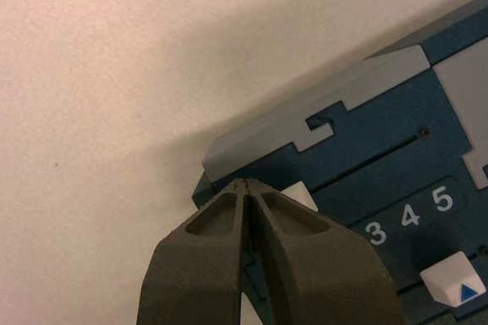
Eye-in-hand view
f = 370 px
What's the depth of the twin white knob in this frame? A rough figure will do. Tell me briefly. Its depth is about 5 inches.
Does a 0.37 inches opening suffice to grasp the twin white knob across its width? No.
